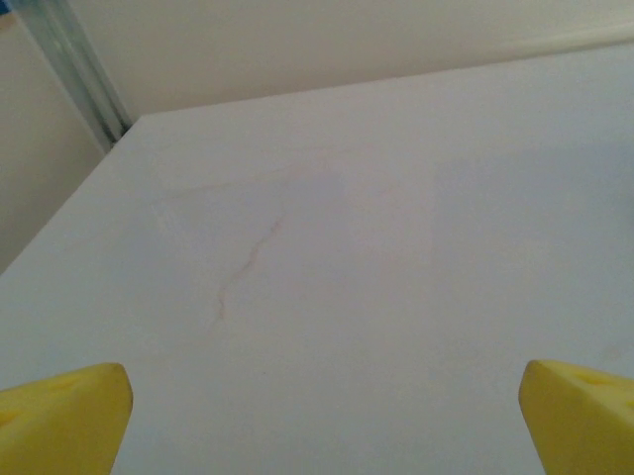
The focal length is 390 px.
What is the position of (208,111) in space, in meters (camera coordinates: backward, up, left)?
(-0.443, 0.143, 0.124)

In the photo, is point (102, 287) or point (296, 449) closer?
point (296, 449)

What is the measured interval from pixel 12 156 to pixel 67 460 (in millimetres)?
401

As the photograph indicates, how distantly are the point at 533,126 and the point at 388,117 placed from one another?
0.387 feet

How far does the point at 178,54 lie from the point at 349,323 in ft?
1.282

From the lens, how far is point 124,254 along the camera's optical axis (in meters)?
0.274

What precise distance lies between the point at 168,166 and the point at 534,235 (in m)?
0.302

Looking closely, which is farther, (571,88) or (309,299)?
(571,88)

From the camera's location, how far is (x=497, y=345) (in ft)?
0.572

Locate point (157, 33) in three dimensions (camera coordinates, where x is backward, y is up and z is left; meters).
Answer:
(-0.429, 0.227, 0.178)

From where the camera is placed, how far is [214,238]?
26.8 cm

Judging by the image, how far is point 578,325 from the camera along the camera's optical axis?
0.573 ft

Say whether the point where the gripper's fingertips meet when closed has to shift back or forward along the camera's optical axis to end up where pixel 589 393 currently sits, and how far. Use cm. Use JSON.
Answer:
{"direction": "back", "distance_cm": 2.2}

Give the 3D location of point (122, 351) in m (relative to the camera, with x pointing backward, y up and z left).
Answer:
(-0.210, -0.063, 0.106)

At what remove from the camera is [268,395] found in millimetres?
177

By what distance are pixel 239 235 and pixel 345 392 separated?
0.442ft

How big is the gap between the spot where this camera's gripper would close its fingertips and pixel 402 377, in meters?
0.090

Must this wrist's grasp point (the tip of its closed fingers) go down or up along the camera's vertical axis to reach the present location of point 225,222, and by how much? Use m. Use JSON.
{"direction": "up", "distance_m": 0.045}

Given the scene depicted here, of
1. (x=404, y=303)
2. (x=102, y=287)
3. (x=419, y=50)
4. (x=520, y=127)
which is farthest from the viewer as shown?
(x=419, y=50)

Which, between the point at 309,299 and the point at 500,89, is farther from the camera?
the point at 500,89

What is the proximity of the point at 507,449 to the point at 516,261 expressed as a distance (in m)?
0.098

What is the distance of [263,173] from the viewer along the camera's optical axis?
12.61 inches

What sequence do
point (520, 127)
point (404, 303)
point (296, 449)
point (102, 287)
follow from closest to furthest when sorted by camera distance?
1. point (296, 449)
2. point (404, 303)
3. point (102, 287)
4. point (520, 127)

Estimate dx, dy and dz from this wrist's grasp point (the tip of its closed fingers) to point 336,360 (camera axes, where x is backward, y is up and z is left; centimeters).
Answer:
(-9.0, -2.4, -0.7)

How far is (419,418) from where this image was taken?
158mm

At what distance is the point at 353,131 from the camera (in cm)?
34.6

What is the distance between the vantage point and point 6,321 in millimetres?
245
